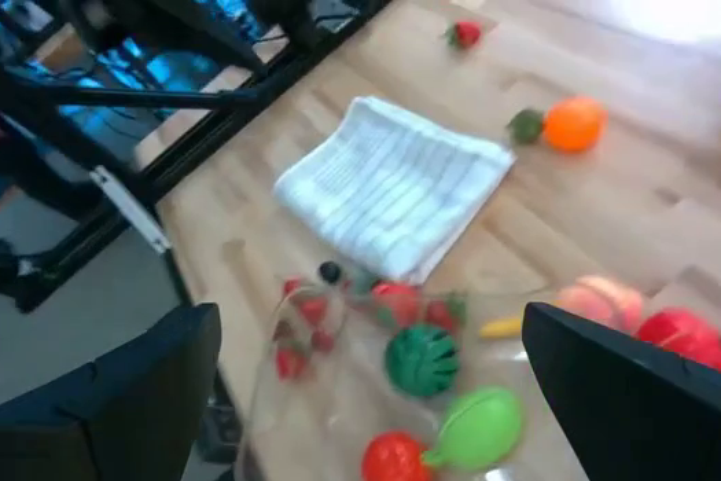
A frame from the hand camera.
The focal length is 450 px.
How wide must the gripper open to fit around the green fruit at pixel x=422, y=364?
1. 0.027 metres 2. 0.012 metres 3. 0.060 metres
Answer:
3
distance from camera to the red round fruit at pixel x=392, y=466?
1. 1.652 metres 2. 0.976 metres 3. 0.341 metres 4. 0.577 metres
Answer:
3
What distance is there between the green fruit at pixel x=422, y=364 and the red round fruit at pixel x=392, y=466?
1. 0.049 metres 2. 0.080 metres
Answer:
2
